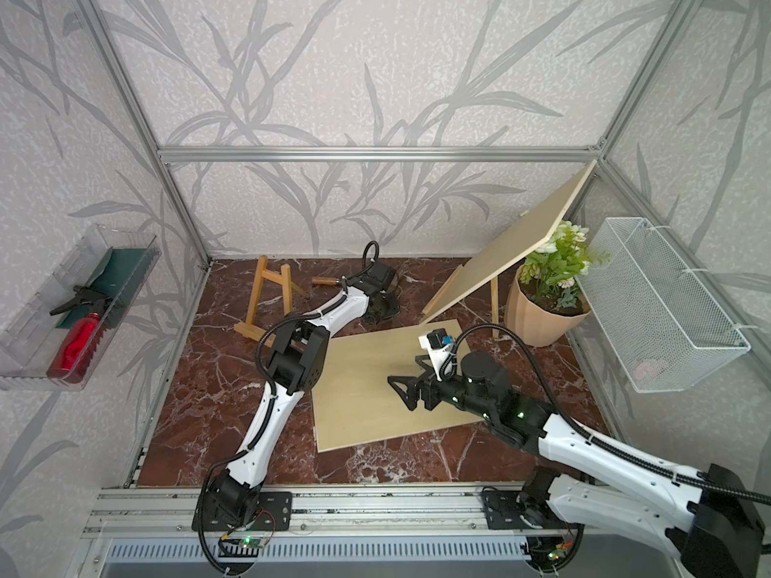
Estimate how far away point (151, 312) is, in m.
0.973
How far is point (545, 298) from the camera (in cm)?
97.0
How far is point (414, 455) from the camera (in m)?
0.825
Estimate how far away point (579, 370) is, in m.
0.967
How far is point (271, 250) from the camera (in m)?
1.251
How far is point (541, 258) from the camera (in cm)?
84.9
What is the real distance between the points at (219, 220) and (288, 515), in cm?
86.0
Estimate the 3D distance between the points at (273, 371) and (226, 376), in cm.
36.6
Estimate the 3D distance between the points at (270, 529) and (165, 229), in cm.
82.6
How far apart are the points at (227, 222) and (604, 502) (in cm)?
114.9
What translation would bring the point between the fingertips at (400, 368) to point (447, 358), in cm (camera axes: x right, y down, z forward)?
7.4, -4.1, -10.0
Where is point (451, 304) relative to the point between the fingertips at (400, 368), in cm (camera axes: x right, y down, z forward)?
12.5, -13.1, 7.0
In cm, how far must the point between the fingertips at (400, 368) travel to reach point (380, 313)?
21.4
